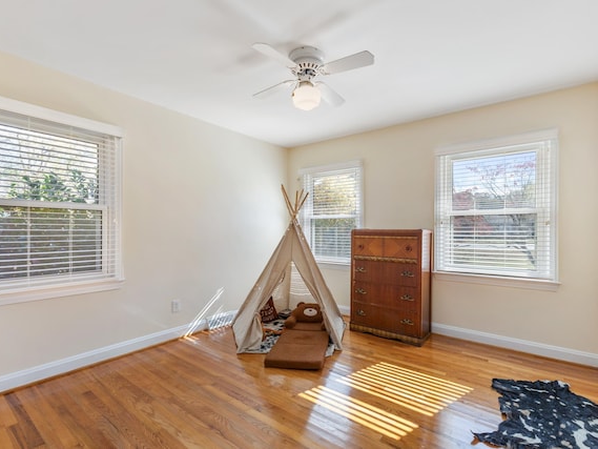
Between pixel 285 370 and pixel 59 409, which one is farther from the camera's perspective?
pixel 285 370

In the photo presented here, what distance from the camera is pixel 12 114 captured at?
238 cm

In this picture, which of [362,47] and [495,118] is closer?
[362,47]

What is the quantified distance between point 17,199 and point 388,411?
3.10 metres

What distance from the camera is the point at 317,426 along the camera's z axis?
1966 mm

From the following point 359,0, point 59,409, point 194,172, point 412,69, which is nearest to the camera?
point 359,0

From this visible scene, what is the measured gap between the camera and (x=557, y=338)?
2942mm

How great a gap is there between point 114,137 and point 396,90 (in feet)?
8.76

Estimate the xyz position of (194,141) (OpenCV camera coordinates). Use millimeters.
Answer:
(-1206, -962, 3670)

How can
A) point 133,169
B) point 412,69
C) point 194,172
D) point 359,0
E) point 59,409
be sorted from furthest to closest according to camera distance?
point 194,172 → point 133,169 → point 412,69 → point 59,409 → point 359,0

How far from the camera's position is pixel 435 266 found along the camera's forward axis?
362 centimetres

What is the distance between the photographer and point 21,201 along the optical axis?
240 cm

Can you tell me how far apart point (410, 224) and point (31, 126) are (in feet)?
12.3

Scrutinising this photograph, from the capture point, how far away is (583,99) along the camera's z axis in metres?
2.83

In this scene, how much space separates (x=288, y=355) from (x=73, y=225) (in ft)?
7.17

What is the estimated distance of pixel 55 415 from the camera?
207 cm

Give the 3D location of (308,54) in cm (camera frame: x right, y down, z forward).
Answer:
(7, -120, 224)

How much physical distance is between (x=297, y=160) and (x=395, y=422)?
146 inches

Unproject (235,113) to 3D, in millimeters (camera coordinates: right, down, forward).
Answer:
(-694, -1226, 3492)

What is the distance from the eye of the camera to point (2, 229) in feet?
7.65

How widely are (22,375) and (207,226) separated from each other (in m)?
2.07

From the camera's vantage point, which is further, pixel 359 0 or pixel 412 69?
pixel 412 69

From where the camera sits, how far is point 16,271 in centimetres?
240
